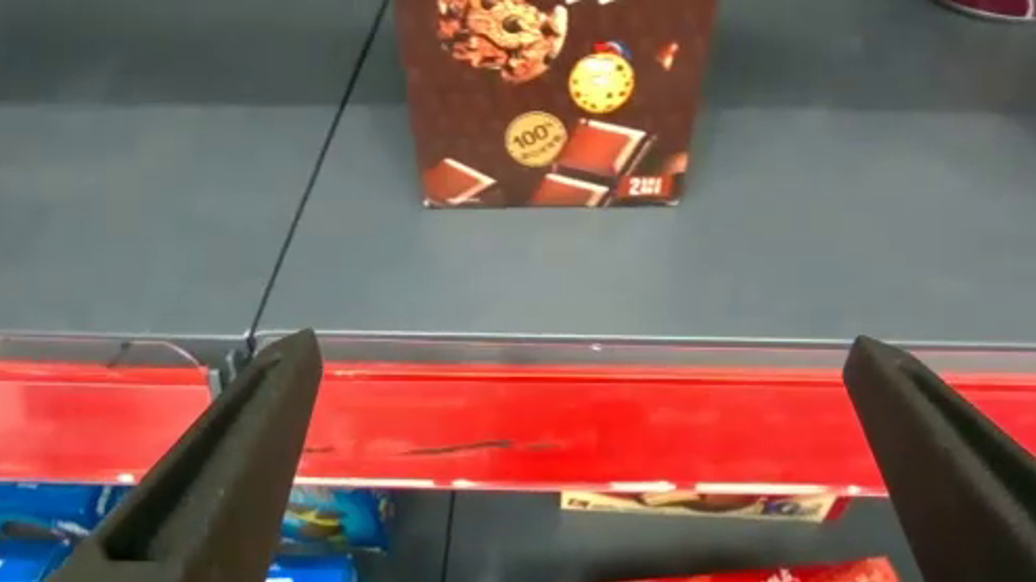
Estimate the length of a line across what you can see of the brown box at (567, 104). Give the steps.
True size ~ 8.9 cm
Edges: (409, 104), (700, 104)
Apparent size = 700 - 409 = 291 px
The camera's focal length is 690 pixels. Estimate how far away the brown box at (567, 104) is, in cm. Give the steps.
Depth = focal length * true size / apparent size = 690 * 8.9 / 291 = 21.1 cm
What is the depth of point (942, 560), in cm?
9.4
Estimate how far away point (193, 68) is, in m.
0.30
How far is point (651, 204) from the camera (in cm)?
23.3
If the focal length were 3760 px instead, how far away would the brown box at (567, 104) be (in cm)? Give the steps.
Depth = focal length * true size / apparent size = 3760 * 8.9 / 291 = 115.0 cm
